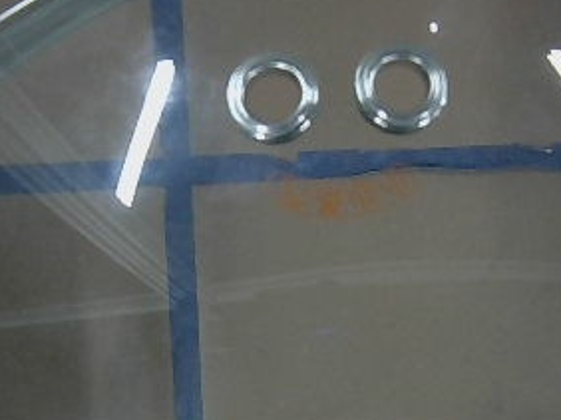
Please compute the straight-line distance between the point at column 488, row 24 and the point at column 205, row 24.
1: 13 cm
2: 9 cm
2
Please compute the straight-line distance between the point at column 197, row 273 and the point at column 448, row 128.
1: 22 cm
2: 10 cm
2
Please compute the straight-line distance between the point at column 450, row 213 and the point at column 259, row 164.
1: 4 cm
2: 7 cm
3: 2 cm
2
